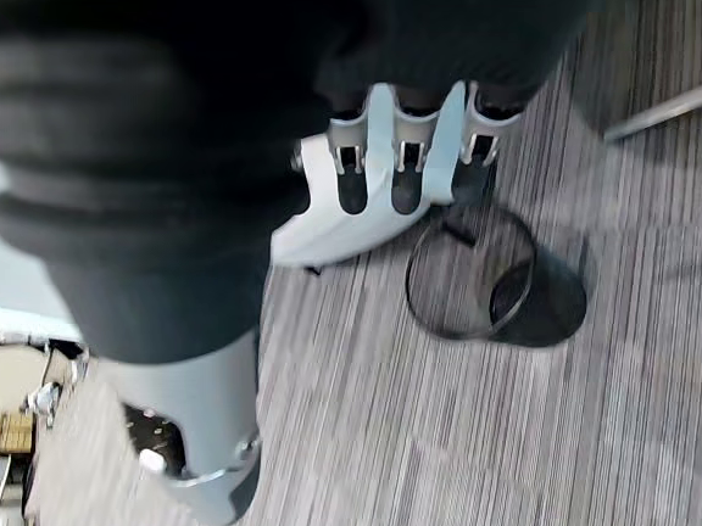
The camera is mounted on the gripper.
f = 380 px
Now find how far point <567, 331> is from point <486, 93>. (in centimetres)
64cm
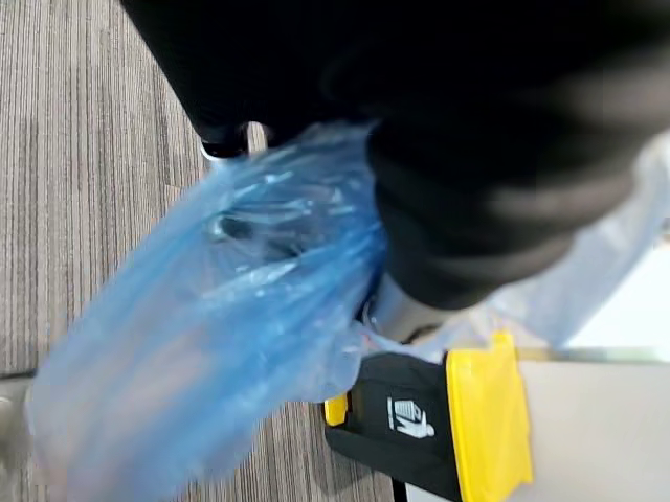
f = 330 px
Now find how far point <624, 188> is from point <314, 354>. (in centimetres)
9cm
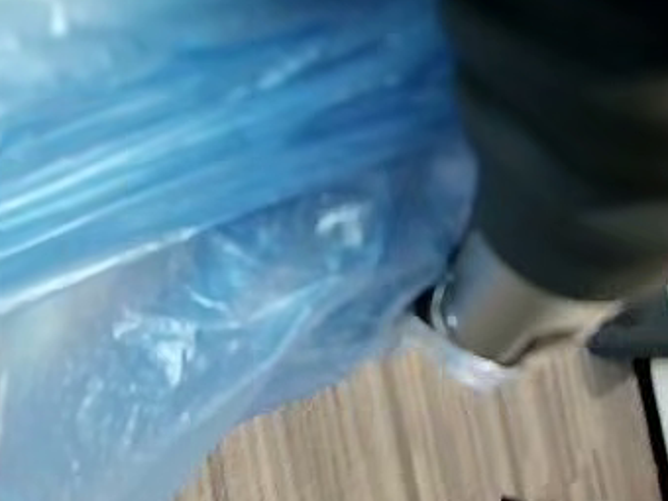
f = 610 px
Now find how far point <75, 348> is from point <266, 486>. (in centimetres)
73cm
